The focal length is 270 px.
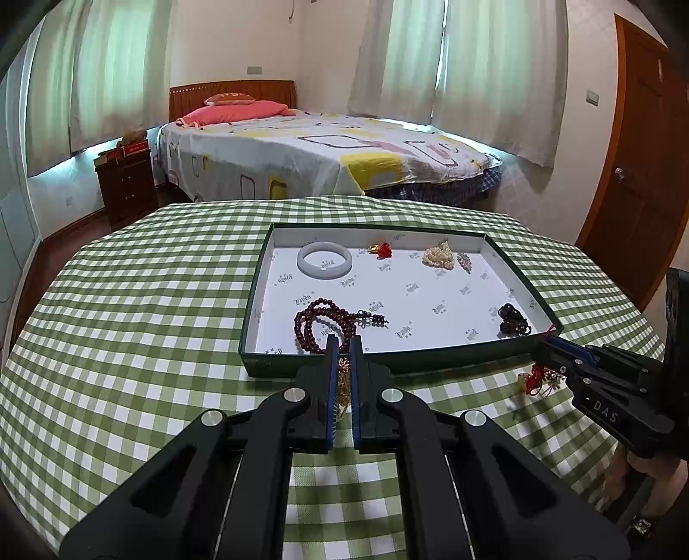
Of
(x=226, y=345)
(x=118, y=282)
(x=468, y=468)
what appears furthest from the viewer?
(x=118, y=282)

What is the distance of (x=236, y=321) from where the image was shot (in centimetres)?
24.8

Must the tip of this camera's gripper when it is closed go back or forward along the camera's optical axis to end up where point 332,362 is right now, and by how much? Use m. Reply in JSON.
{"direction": "back", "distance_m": 0.037}

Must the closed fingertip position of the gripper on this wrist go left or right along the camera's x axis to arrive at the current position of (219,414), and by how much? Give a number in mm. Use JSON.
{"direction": "left", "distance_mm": 35}

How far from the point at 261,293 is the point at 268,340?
58mm

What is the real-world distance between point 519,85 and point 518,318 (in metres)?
1.69

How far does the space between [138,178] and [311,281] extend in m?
1.99

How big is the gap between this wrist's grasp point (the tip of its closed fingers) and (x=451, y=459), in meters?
0.08

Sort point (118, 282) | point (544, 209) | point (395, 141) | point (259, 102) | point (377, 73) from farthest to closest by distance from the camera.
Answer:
point (259, 102), point (377, 73), point (544, 209), point (395, 141), point (118, 282)

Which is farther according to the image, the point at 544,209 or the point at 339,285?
the point at 544,209

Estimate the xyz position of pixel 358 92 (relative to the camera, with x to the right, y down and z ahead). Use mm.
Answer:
(115, -1550, 1828)

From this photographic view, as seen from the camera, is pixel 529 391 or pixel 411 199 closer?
pixel 529 391

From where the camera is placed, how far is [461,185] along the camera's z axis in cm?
108.1

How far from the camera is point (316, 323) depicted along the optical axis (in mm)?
255

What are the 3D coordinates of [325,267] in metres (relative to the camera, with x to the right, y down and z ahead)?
(-0.024, -0.013, 0.330)

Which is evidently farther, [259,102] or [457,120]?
[259,102]

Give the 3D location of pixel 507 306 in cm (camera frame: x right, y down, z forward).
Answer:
(19.5, 3.5, 27.7)

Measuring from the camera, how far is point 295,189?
2.174 feet

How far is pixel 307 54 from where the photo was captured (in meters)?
2.02

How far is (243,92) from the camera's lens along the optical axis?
1.96 metres

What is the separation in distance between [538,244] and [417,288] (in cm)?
39.5

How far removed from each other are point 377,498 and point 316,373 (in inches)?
4.97

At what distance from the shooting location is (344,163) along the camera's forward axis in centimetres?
54.8

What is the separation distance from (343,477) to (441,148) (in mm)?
1345

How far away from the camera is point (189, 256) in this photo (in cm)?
32.8

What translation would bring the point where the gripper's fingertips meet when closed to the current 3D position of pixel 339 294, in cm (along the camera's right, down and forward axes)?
(-0.6, -1.7, 16.1)

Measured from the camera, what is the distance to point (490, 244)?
37.1cm
